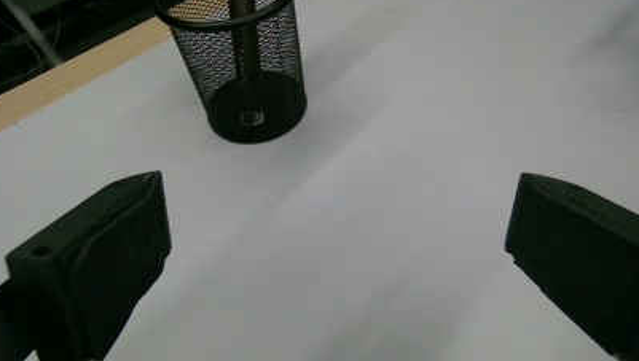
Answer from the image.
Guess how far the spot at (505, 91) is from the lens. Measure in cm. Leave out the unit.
28.1
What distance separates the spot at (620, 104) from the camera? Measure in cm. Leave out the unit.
26.4
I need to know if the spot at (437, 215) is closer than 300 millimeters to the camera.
Yes
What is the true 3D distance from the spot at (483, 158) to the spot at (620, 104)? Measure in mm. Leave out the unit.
124
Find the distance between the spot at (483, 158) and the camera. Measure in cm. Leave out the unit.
24.2
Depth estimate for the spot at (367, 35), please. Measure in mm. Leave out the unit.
340
